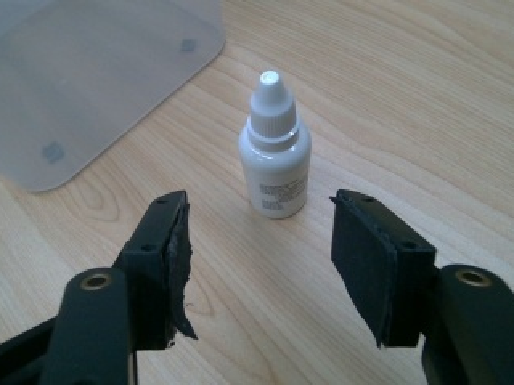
Prompt: Would the bottle at (275,151) make it through a 4 cm-wide passage? Write 1 for yes and 0 for no.
Response: 1

